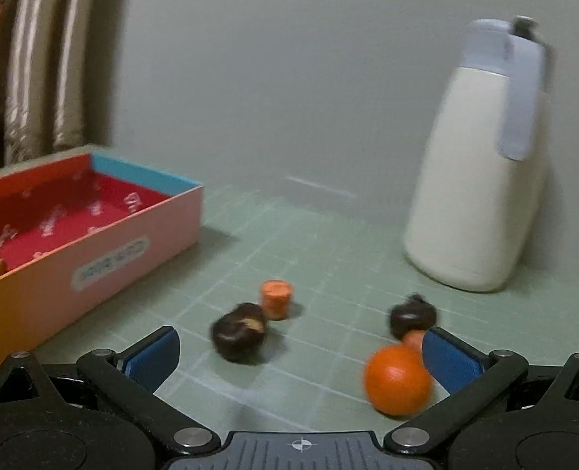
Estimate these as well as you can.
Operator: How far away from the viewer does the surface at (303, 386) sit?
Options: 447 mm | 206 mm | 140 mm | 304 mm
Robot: 206 mm
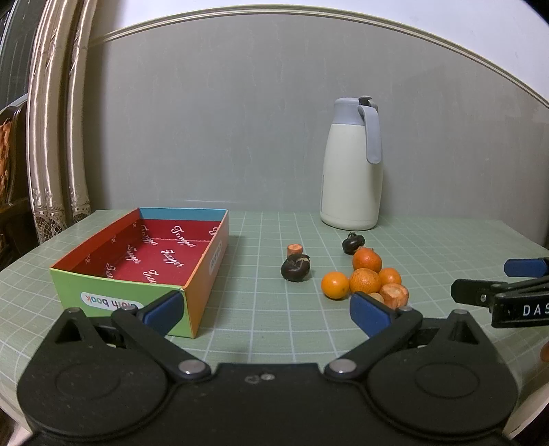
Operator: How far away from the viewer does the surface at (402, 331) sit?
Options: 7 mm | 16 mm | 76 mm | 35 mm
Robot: 76 mm
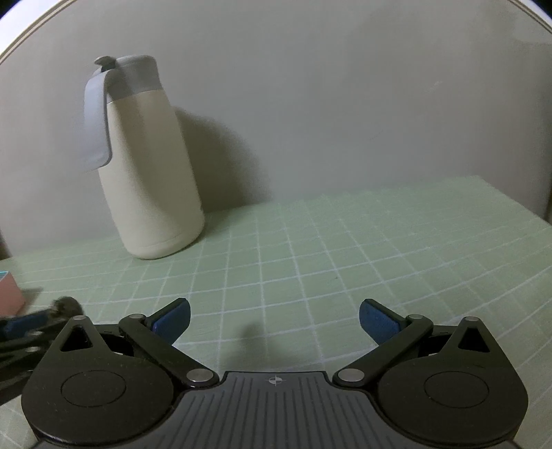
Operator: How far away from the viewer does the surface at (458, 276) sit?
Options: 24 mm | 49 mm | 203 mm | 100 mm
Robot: 203 mm
